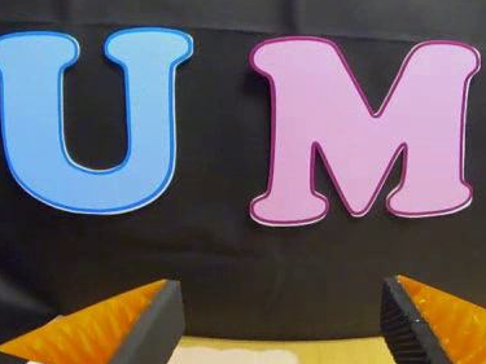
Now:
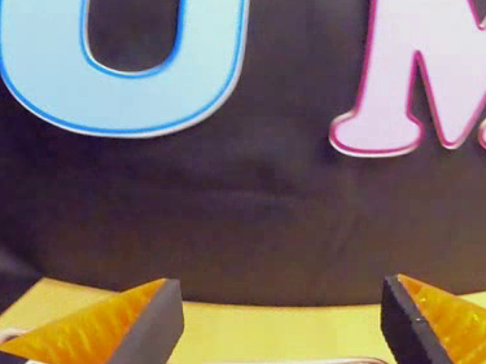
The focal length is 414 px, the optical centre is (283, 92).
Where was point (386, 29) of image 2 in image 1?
[285, 128]
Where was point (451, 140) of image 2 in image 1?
[358, 210]
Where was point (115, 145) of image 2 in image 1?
[96, 220]
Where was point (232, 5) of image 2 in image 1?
[164, 118]
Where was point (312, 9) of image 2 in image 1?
[229, 113]
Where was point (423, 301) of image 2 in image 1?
on the gripper
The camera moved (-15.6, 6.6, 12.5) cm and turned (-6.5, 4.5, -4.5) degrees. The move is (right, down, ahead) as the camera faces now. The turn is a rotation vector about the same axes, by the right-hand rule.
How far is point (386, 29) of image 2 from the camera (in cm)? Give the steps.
Same point in image 1: (285, 128)
Lens distortion: too large to triangulate
Depth ≈ 44.7 cm
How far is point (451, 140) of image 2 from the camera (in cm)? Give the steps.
Same point in image 1: (358, 210)
Lens distortion: too large to triangulate
Depth ≈ 48.2 cm
